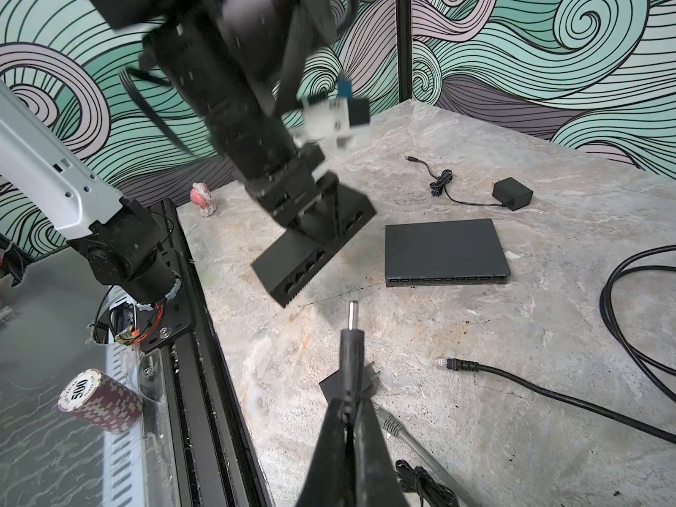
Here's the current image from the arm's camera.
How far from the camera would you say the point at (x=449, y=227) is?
423 mm.
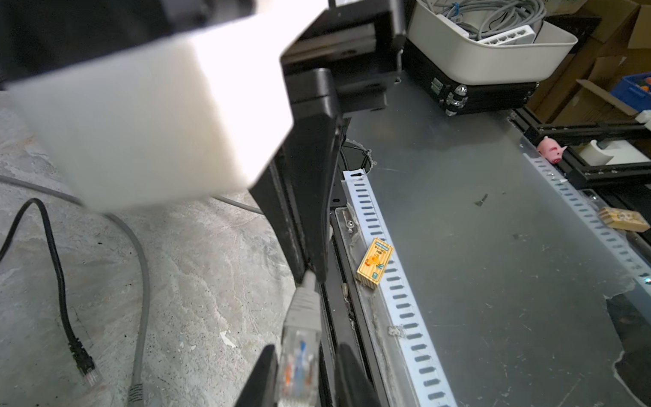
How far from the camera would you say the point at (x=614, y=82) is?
1767 mm.
